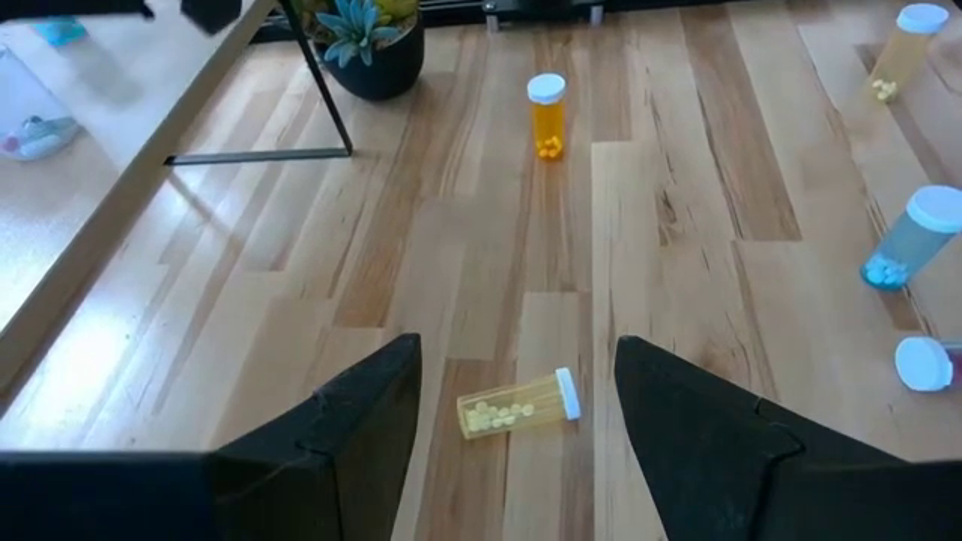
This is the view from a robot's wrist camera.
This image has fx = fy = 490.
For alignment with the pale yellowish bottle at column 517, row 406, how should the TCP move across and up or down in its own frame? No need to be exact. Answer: Right: 0.01 m; down: 0.11 m
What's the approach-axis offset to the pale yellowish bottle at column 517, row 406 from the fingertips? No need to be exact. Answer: Around 0.14 m
